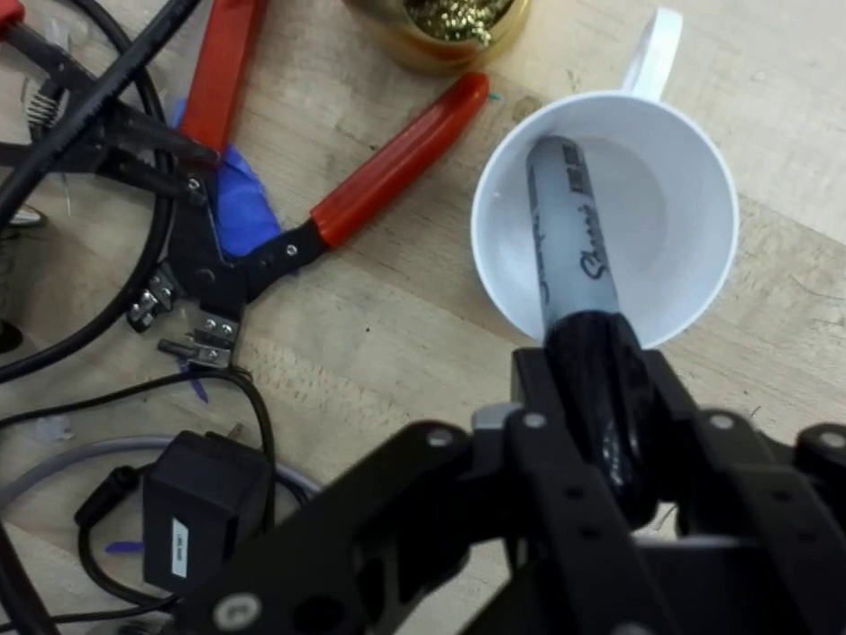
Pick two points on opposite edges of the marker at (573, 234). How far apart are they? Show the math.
Physical span: about 1.9 cm
Edges: (533, 239), (601, 231)
Apparent span = sqrt((601 - 533)^2 + (239 - 231)^2) = 68 px
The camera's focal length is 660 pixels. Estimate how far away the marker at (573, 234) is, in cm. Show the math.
Depth = focal length * physical span / apparent span = 660 * 1.9 / 68 = 18.4 cm
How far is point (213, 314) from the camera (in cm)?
27.1
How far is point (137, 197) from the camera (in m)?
0.276
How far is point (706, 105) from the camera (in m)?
0.249
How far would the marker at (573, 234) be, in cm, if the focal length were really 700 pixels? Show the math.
Depth = focal length * physical span / apparent span = 700 * 1.9 / 68 = 19.6 cm
